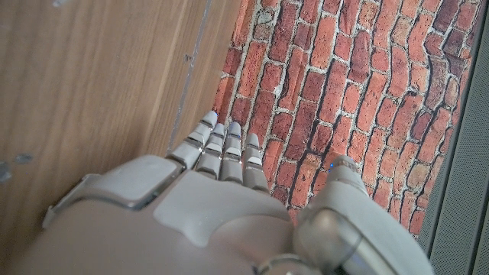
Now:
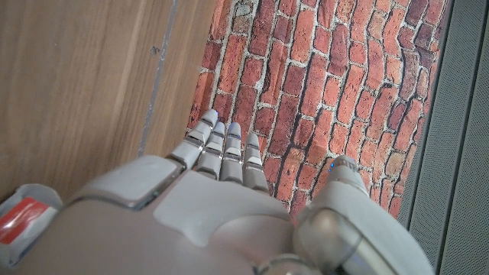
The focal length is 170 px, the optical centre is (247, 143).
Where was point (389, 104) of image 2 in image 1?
[413, 112]
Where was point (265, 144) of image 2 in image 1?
[281, 149]
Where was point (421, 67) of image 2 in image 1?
[450, 75]
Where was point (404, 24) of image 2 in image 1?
[432, 30]
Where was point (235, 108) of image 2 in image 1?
[253, 112]
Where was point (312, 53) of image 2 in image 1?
[333, 59]
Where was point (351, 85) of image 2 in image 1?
[372, 92]
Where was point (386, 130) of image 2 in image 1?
[409, 139]
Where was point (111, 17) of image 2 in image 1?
[157, 31]
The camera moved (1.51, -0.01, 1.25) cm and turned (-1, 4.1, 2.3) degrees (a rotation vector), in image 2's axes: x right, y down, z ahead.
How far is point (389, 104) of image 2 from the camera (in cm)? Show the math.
In image 1: (413, 112)
Lens distortion: small
Corrected for the turn = (413, 112) rotated by (1, -4.1, -2.3) degrees = (390, 105)
Disparity in x = 390 - 389 = 1 px, too small to triangulate
Estimated depth ≈ 59.8 cm
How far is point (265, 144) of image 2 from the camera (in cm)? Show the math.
In image 1: (281, 149)
Lens distortion: small
Corrected for the turn = (281, 149) rotated by (1, -4.1, -2.3) degrees = (269, 145)
Disparity in x = 269 - 265 = 4 px, too small to triangulate
Estimated depth ≈ 56.2 cm
